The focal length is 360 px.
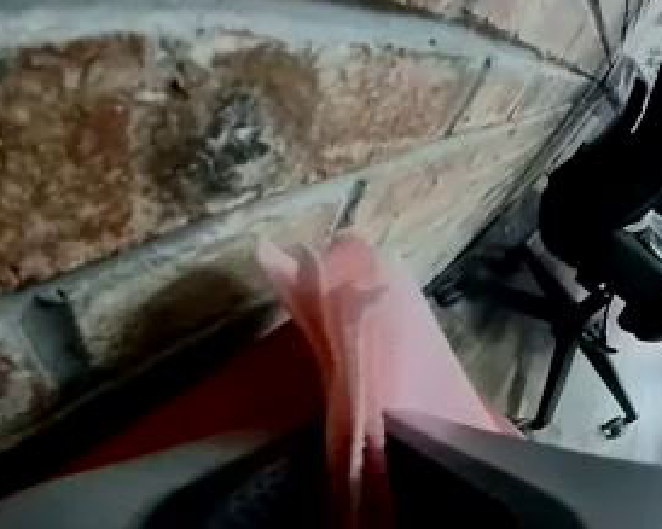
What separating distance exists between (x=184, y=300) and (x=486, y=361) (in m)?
0.947

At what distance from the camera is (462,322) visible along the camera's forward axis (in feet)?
3.152

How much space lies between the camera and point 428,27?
97mm

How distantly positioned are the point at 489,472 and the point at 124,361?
110 millimetres

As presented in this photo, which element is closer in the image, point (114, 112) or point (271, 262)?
point (114, 112)

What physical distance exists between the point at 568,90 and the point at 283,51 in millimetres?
535

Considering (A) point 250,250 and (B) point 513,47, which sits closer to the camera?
(A) point 250,250

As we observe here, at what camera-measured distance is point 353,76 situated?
0.091 m

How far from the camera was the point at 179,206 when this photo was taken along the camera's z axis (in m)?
0.081

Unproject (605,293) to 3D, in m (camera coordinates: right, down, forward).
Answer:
(0.709, 0.085, 0.814)

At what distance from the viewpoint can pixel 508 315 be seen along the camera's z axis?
1.017 m

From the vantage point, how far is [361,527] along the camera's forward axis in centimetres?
9.2

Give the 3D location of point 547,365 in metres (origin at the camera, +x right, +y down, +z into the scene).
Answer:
(0.619, 0.300, 0.946)

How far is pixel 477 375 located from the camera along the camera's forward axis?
0.873m

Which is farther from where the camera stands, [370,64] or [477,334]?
[477,334]

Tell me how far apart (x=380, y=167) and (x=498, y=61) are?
0.090 metres

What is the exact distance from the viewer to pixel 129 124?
0.184 feet

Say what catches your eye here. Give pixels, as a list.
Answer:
- pink cloth (344,322)
